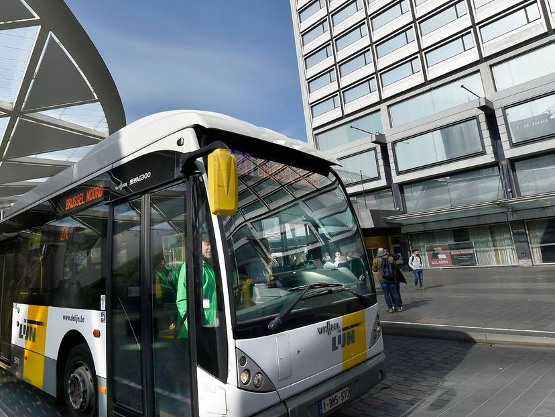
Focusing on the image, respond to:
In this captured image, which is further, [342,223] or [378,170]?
[378,170]

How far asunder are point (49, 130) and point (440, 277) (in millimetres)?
21978

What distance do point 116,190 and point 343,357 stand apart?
2.88m

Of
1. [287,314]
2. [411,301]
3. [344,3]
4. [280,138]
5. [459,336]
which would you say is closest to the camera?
[287,314]

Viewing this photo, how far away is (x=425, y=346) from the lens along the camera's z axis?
24.9 feet

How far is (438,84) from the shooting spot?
30.5 metres

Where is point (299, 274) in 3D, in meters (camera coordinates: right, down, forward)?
(0.18, 0.61, 3.57)

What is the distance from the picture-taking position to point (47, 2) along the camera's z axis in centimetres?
811

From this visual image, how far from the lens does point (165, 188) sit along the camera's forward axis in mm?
3434

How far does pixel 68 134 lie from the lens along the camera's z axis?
1553 cm

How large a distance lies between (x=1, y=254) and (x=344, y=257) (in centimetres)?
635

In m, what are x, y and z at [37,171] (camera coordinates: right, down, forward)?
(-14.08, -2.16, 20.49)

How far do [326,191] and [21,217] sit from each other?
519 centimetres

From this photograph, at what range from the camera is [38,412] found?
16.0 ft

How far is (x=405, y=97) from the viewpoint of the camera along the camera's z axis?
32148 mm

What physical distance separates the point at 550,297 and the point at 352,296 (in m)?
10.7

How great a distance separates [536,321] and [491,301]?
3440 mm

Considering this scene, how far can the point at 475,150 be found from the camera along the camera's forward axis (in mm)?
28194

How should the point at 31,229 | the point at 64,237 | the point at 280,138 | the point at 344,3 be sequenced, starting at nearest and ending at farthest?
the point at 280,138
the point at 64,237
the point at 31,229
the point at 344,3

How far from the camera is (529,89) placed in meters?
26.3

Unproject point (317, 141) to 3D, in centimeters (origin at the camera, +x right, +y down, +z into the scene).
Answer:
(367, -660, 3816)

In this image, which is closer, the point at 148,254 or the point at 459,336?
the point at 148,254

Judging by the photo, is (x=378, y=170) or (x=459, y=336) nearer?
(x=459, y=336)
